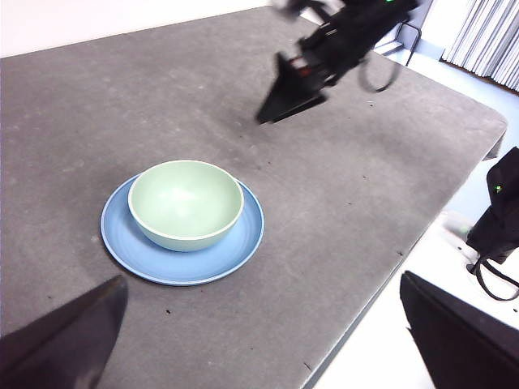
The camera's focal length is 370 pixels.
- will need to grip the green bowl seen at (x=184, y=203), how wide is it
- 5.4 inches
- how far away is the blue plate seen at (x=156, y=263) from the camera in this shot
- 17.4 inches
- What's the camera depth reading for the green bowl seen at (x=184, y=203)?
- 20.2 inches
